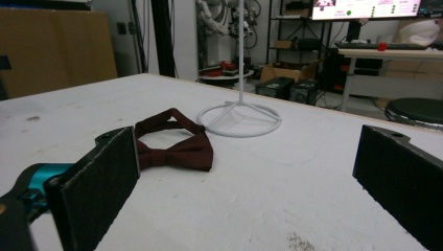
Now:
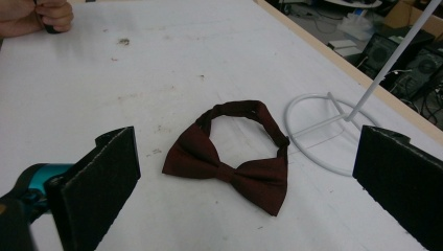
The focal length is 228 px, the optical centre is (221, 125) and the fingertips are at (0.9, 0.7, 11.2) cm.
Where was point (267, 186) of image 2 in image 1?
[196, 151]
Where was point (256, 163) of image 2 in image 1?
[182, 142]
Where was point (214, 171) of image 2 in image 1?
[149, 157]
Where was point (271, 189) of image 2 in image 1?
[199, 152]
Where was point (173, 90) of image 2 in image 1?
[96, 132]
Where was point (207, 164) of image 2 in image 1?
[141, 155]
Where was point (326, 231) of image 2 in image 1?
[254, 166]
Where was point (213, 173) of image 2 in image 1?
[149, 159]
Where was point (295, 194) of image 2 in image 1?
[222, 155]
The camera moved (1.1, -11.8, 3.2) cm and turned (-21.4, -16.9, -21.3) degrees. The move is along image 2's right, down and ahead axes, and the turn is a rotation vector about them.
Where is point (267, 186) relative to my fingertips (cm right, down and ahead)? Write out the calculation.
Same point in image 1: (196, 151)
Lens distortion: small
With the camera's turn undone = (196, 151) rotated by (21.4, 16.9, 21.3) degrees = (272, 67)
Parallax in y = 67 - 186 = -119 px
Pixels from centre = 67 - 125 = -58 px
Depth = (focal length × move down - pixels from centre × move ahead) / parallax = (228 × (-11.8) - (-58) × 3.2) / (-119) = (-2690.4 - (-185.6)) / (-119) = -2504.8 / (-119) = 21.0 cm
Right of the camera = (x - centre x) × depth / focal length = (267 - 221) × 21.0 / 228 = 4.2 cm
Down from the camera = (y - centre y) × depth / focal length = (186 - 125) × 21.0 / 228 = 5.6 cm
Offset = (right, down, depth) - fingertips = (4.2, 5.6, 21.0) - (0.9, 0.7, 11.2) = (3.3, 4.9, 9.8) cm
Is that point where the fingertips would close? no
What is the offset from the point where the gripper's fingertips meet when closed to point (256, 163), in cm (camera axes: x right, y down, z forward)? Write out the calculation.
Same point in image 1: (182, 142)
Lens distortion: small
With the camera's turn undone = (182, 142) rotated by (21.4, 16.9, 21.3) degrees = (262, 53)
Parallax in y = 53 - 163 = -110 px
Pixels from centre = 53 - 125 = -72 px
Depth = (focal length × move down - pixels from centre × move ahead) / parallax = (228 × (-11.8) - (-72) × 3.2) / (-110) = (-2690.4 - (-230.4)) / (-110) = -2460 / (-110) = 22.4 cm
Right of the camera = (x - centre x) × depth / focal length = (256 - 221) × 22.4 / 228 = 3.4 cm
Down from the camera = (y - centre y) × depth / focal length = (163 - 125) × 22.4 / 228 = 3.7 cm
Offset = (right, down, depth) - fingertips = (3.4, 3.7, 22.4) - (0.9, 0.7, 11.2) = (2.5, 3.0, 11.2) cm
Is that point where the fingertips would close? no
